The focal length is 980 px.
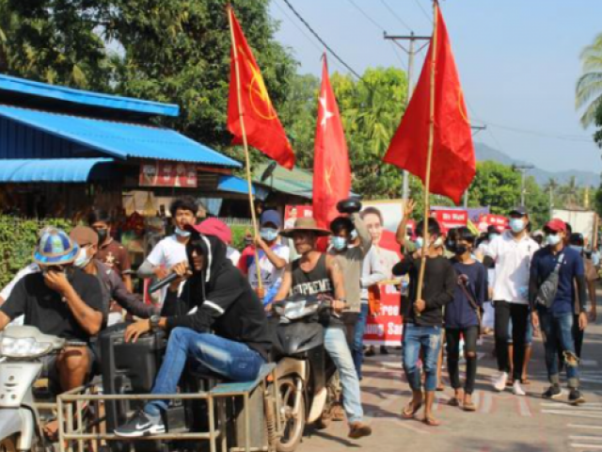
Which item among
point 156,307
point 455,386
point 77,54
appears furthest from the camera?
point 77,54

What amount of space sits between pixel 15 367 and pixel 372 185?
4097 cm

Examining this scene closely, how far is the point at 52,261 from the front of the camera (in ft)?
20.7

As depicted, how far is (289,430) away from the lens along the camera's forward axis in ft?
27.2

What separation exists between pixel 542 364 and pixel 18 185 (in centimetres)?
929

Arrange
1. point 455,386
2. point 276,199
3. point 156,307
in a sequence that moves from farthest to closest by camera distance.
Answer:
point 276,199 > point 455,386 > point 156,307

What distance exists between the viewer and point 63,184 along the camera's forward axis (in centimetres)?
1752

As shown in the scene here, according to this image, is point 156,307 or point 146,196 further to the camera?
point 146,196

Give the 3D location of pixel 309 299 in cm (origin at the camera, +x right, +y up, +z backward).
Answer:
(8, -64, -847)

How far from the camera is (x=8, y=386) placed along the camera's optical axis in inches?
228

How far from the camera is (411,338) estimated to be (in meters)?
9.95

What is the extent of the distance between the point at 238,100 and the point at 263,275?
220cm

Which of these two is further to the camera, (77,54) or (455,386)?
(77,54)

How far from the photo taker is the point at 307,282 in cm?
903

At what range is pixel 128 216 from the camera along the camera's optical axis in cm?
1718

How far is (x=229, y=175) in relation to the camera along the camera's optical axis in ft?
66.4

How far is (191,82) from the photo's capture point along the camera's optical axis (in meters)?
25.7

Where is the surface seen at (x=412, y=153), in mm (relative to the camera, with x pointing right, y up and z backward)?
(1234, 808, -10952)

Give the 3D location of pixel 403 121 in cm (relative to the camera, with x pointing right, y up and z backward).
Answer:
(116, 117, -1109)

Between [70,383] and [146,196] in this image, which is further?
[146,196]

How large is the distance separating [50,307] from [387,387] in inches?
256

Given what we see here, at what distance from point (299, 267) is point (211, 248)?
106 inches

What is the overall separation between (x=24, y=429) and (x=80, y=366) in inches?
29.1
